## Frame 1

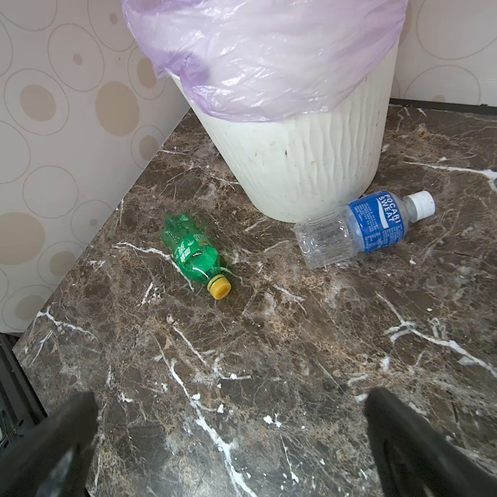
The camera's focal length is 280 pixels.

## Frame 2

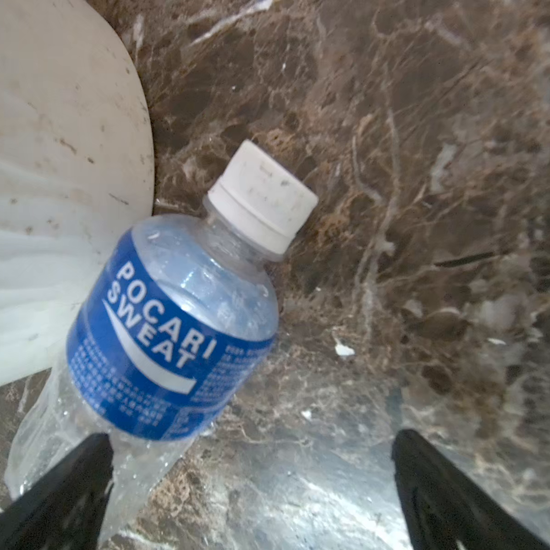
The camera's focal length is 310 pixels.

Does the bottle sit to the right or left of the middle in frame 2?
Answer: Left.
